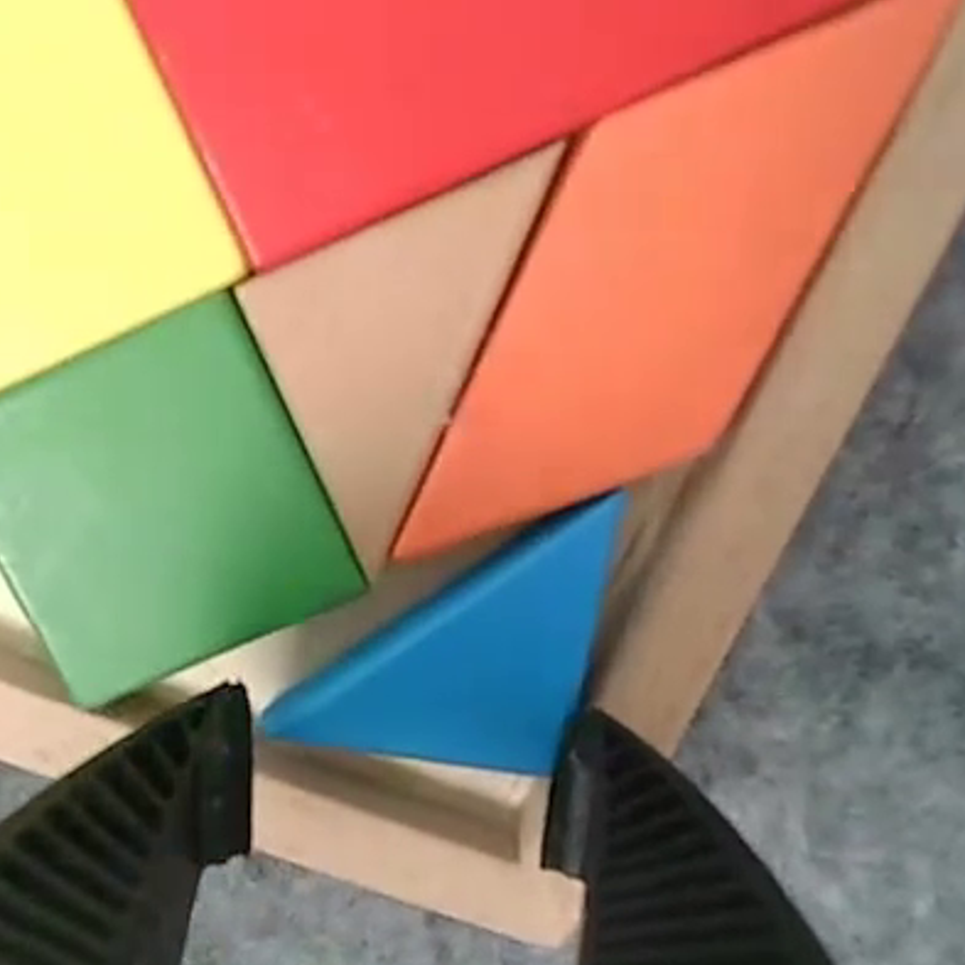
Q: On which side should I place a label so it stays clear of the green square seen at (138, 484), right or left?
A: right
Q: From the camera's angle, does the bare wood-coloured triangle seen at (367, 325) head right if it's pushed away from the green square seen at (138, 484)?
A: yes
